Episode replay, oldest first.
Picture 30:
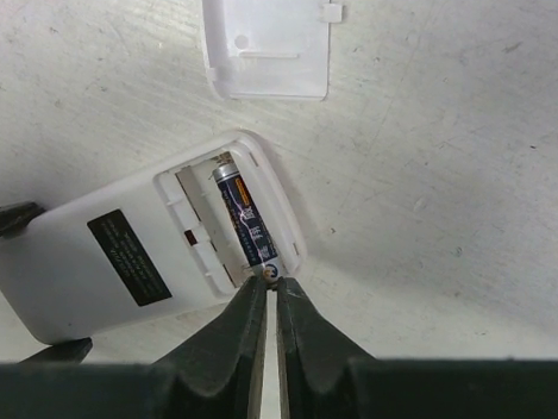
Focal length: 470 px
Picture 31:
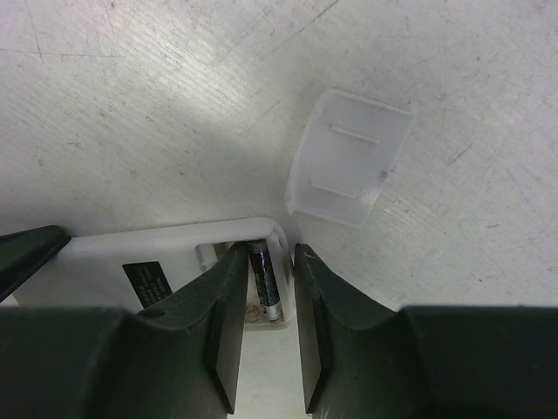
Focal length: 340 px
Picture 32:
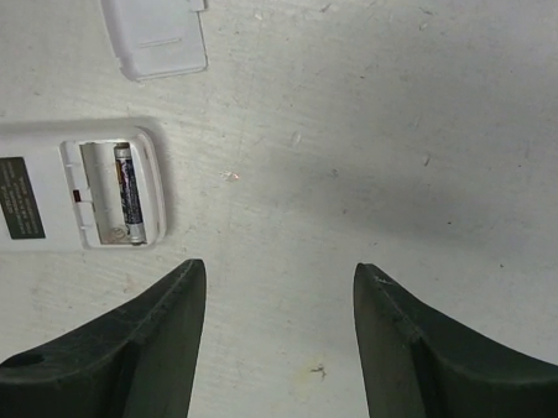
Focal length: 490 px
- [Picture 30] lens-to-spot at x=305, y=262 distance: 17.2 cm.
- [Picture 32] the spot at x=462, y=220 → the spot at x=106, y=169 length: 15.1 cm.
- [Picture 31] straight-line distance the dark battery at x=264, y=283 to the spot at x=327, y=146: 6.4 cm.
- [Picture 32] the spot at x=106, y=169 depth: 20.3 cm.
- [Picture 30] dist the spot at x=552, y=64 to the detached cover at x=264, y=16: 8.0 cm.
